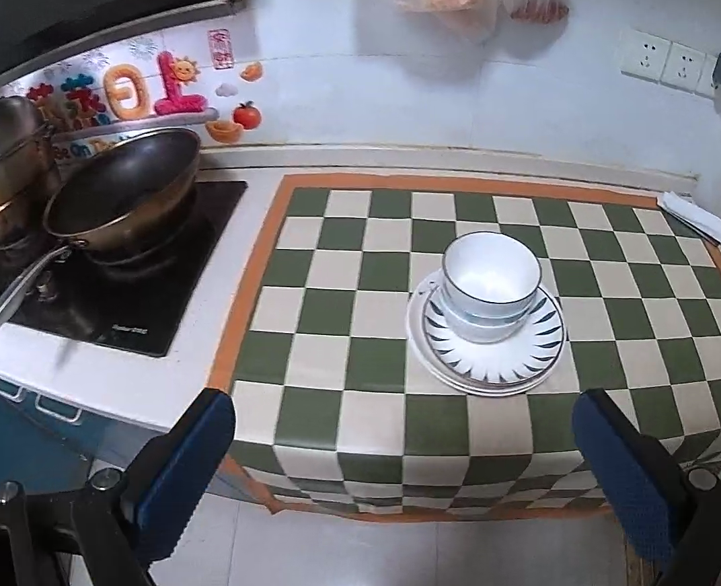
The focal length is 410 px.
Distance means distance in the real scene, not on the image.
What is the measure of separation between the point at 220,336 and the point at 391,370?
239 millimetres

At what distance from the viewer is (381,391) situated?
480mm

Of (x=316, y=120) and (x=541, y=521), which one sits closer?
(x=316, y=120)

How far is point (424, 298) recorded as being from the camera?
51.8 cm

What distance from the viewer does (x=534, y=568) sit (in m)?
0.882

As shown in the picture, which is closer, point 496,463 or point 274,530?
point 496,463

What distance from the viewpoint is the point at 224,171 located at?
2.634 feet

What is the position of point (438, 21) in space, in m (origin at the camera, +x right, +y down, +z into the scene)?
(0.116, -0.433, 0.546)

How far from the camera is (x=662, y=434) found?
1.289 ft

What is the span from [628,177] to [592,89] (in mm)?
222

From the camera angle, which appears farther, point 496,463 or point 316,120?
point 316,120

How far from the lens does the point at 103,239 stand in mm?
504

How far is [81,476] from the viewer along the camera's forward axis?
3.266 ft

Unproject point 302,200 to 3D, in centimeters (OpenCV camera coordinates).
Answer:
(-10.5, -16.5, 72.3)

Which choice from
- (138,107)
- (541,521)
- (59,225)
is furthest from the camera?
(541,521)

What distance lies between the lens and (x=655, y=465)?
2.64 inches

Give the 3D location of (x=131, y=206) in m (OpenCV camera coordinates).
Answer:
(-0.433, -0.152, 0.673)

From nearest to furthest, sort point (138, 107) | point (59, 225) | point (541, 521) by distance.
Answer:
point (59, 225) < point (138, 107) < point (541, 521)

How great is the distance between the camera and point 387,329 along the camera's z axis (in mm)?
539

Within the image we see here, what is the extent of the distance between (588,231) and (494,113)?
0.892 ft

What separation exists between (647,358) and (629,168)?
44.7 centimetres

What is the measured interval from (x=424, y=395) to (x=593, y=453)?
0.390m
